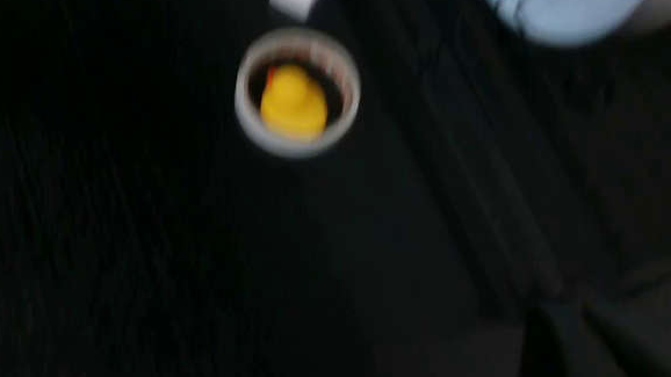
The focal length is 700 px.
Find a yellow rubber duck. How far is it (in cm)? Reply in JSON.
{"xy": [293, 102], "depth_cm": 49.6}
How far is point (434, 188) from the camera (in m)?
0.526
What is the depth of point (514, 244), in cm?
51.5
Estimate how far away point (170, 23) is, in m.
0.523
